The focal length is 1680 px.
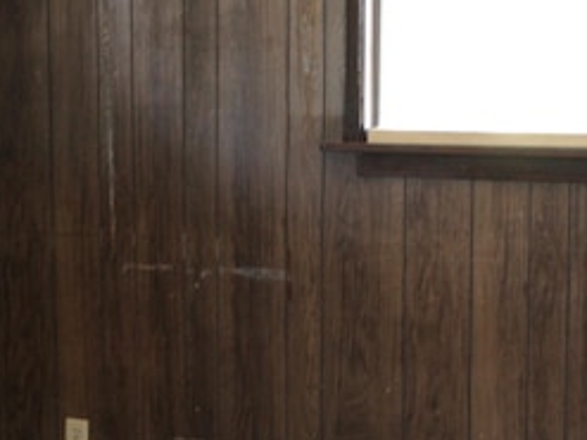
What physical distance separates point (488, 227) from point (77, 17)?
3.90ft

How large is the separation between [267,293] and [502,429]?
26.5 inches

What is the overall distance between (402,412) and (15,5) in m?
1.44

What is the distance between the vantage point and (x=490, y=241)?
394 cm

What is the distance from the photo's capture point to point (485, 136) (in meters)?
3.89

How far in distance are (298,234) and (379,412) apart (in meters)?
0.48

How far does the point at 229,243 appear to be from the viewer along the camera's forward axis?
4.19 metres

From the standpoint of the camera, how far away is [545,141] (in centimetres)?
383

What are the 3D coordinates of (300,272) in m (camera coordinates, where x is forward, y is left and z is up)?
(4.13, -0.02, -0.13)

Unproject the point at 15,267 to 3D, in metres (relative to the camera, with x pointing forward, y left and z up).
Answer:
(4.44, 0.73, -0.13)

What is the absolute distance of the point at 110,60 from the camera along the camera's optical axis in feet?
14.0

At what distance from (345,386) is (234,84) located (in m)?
0.79

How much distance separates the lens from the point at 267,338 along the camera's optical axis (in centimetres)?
417

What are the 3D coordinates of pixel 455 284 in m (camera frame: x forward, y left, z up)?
(3.99, -0.39, -0.15)

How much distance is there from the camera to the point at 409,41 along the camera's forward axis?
13.1 feet

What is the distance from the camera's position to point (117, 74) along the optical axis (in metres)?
4.28

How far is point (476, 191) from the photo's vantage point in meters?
3.94

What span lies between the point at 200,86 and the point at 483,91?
725 millimetres
